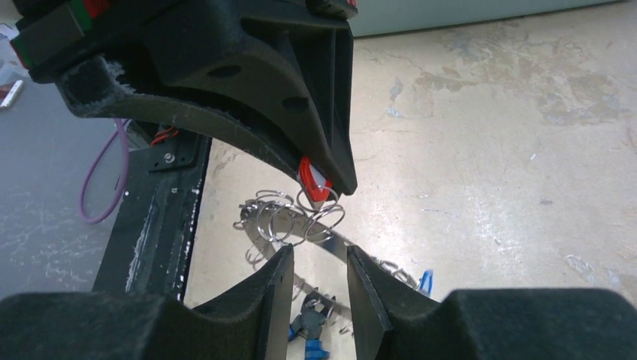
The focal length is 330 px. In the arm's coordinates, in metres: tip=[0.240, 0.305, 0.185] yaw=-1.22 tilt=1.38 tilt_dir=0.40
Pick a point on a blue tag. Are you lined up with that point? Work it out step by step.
Blue tag: at (425, 281)
Going straight down, the gripper lands at: (320, 241)
Gap right in the picture ≈ 0.059 m
Gap up in the picture ≈ 0.025 m, ignoring height (the point only appears below the landing spot because of the viewpoint)
Picture right, in the arm's axes = (cos(yaw), sin(yaw)) = (cos(-1.22), sin(-1.22)) = (0.344, -0.939)
Picture up, in the arm's axes = (-sin(yaw), cos(yaw)) = (0.939, 0.344)
Move = gap right × picture right + gap up × picture up = 0.059 × (0.344, -0.939) + 0.025 × (0.939, 0.344) = (0.044, -0.047) m
Goal = tip + move = (0.240, 0.305) + (0.044, -0.047) = (0.284, 0.258) m
Distance to move = √(0.044² + (-0.047)²) = 0.064 m
Lined up (within 0.02 m)? 0.064 ≥ 0.02, so no
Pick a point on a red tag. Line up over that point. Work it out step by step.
Red tag: at (308, 175)
Going straight down, the gripper lands at: (320, 241)
Gap right in the picture ≈ 0.002 m
Gap up in the picture ≈ 0.017 m
Picture right, in the arm's axes = (cos(yaw), sin(yaw)) = (cos(-1.22), sin(-1.22)) = (0.344, -0.939)
Picture up, in the arm's axes = (-sin(yaw), cos(yaw)) = (0.939, 0.344)
Move = gap right × picture right + gap up × picture up = 0.002 × (0.344, -0.939) + 0.017 × (0.939, 0.344) = (0.017, 0.004) m
Goal = tip + move = (0.240, 0.305) + (0.017, 0.004) = (0.257, 0.309) m
Distance to move = √(0.017² + 0.004²) = 0.017 m
Lined up before the move (within 0.02 m)? 0.017 < 0.02, so yes
